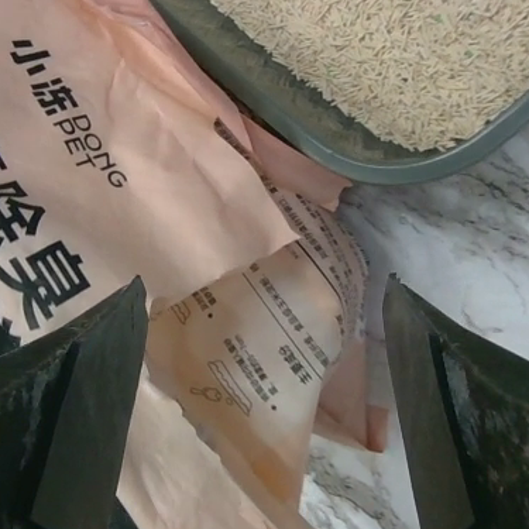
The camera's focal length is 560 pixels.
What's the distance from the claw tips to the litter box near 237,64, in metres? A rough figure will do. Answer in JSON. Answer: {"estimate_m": 0.15}
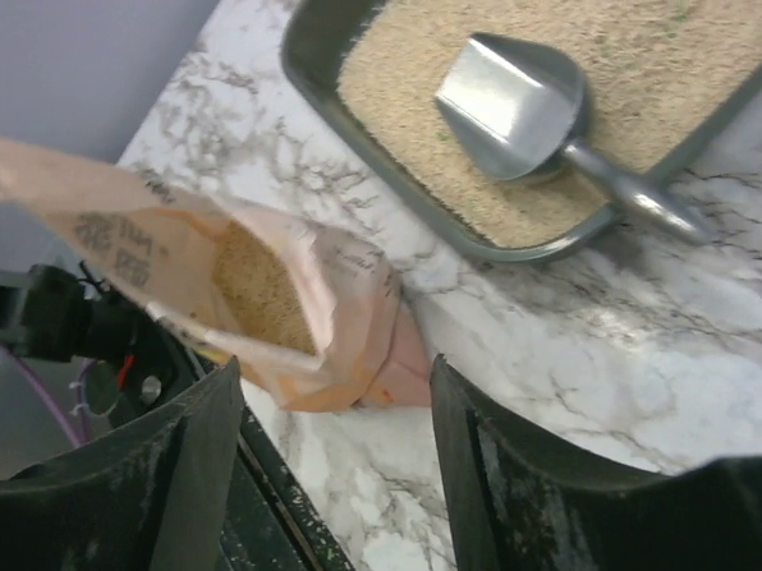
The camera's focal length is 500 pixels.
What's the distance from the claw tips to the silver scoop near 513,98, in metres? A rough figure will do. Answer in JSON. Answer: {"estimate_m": 0.27}
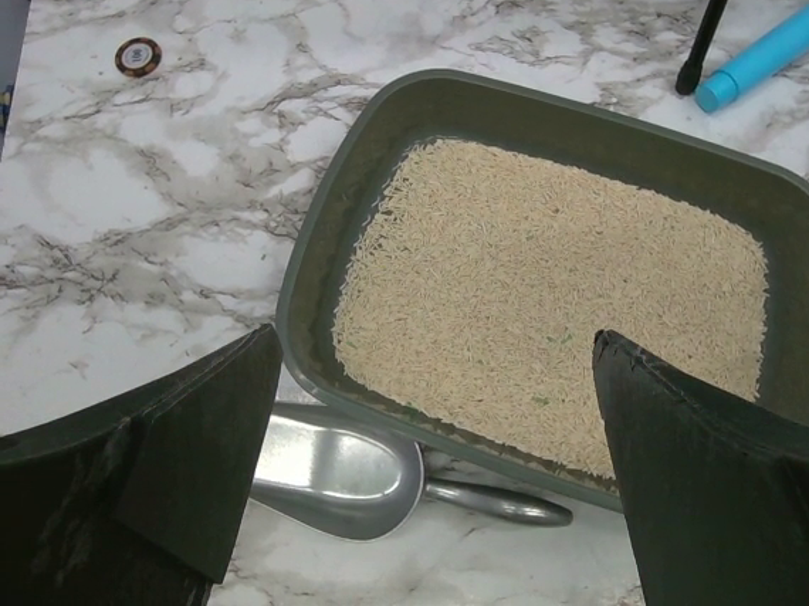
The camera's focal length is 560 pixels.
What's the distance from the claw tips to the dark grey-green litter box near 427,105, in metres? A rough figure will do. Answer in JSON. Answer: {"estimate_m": 0.32}
